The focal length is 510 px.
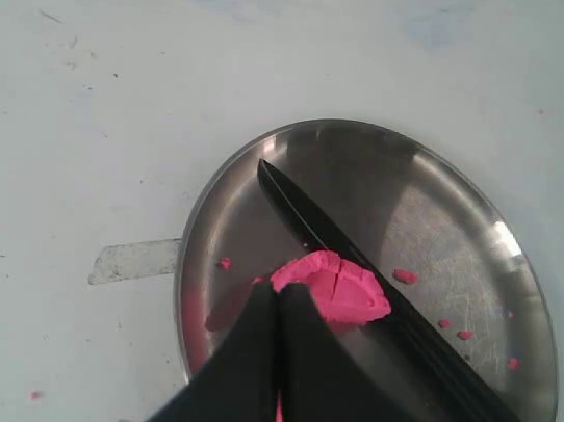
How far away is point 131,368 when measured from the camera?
0.864ft

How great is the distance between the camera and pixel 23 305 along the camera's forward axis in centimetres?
25.7

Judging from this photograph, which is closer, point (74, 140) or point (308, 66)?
point (74, 140)

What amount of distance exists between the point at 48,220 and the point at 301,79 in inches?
8.32

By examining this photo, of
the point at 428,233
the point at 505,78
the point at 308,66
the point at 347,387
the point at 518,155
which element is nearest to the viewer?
the point at 347,387

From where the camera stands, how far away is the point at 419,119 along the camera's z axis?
422 mm

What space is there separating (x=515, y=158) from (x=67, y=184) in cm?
36.0

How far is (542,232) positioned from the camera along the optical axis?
0.419 m

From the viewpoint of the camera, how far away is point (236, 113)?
1.162ft

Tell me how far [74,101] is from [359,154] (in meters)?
0.196

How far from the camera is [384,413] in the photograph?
0.070 m

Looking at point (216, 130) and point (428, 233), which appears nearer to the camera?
point (216, 130)

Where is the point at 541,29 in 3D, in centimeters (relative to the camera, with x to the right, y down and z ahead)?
(28.2, -19.8, 55.9)

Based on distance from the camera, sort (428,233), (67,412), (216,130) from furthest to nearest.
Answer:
(428,233) > (216,130) > (67,412)

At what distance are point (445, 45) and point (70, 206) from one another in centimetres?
36.9

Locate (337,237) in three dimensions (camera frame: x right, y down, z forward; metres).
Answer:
(0.036, 0.017, 0.335)

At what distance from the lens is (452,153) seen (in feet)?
1.375

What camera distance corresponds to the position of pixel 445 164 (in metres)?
0.386

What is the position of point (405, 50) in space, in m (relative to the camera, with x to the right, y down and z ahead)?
(0.110, -0.144, 0.455)

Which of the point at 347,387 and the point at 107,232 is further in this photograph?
the point at 107,232

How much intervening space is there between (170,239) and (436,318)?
18.1 centimetres

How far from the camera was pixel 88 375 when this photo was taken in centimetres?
25.5

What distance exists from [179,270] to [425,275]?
0.171 meters
